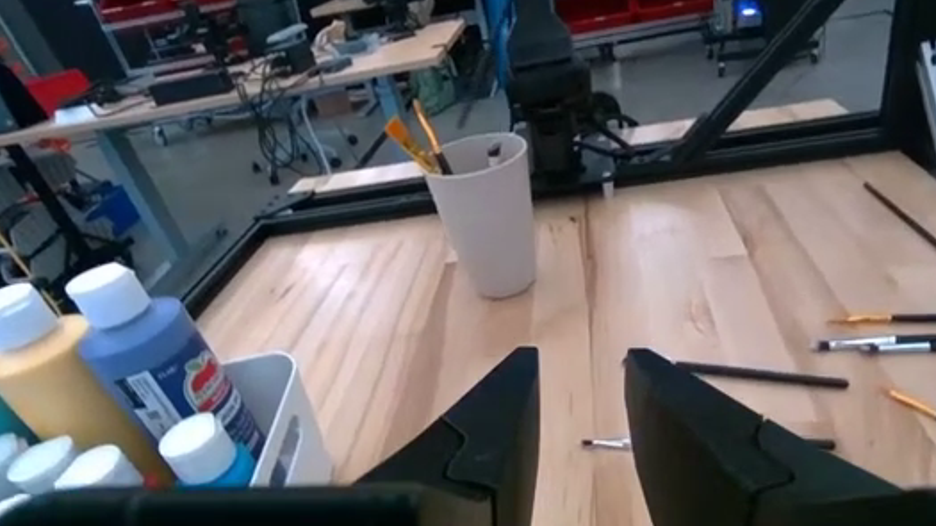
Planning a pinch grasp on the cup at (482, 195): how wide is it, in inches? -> It measures about 2.8in.
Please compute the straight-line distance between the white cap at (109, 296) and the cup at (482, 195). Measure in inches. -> Close to 9.5in.
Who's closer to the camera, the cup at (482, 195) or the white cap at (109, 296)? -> The white cap sits closer.
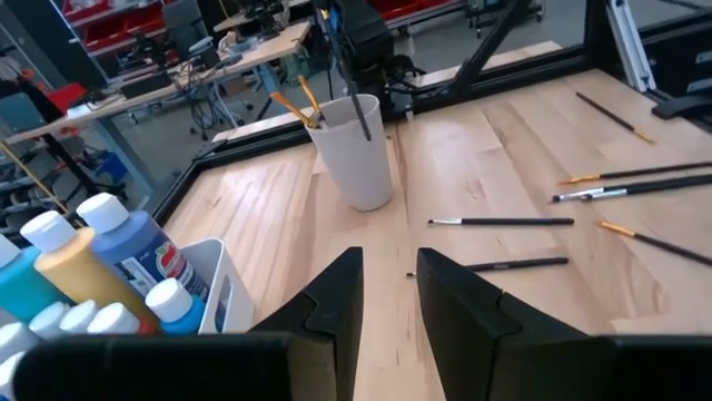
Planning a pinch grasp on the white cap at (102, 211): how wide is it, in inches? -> It measures about 1.1in.
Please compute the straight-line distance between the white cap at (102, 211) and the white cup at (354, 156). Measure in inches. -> Close to 8.8in.
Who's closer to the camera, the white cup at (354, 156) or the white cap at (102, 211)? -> The white cap sits closer.
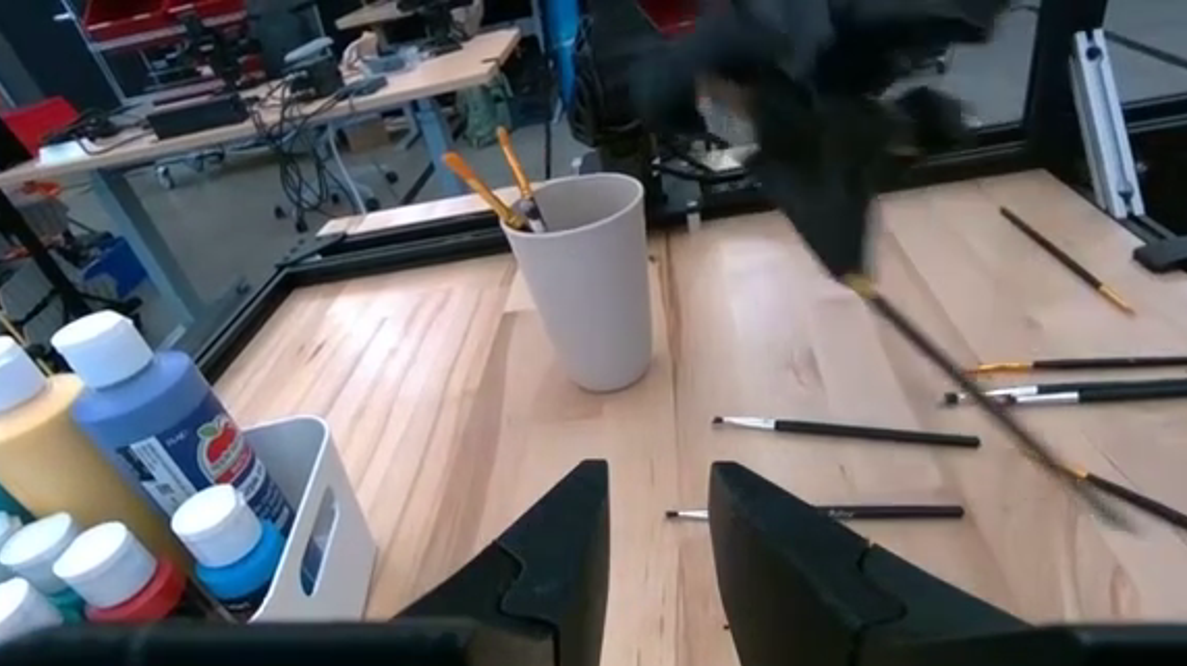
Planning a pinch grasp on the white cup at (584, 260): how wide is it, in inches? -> It measures about 2.7in.
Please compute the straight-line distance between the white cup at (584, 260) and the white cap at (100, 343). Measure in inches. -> Close to 8.7in.
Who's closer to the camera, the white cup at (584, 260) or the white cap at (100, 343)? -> The white cap sits closer.
